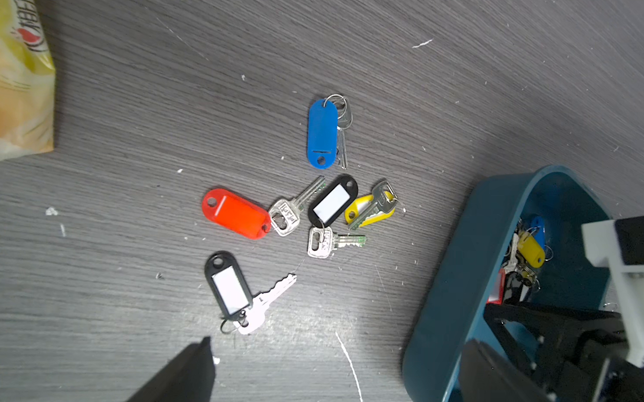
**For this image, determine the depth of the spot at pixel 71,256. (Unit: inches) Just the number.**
7.0

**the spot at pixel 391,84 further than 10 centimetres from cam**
Yep.

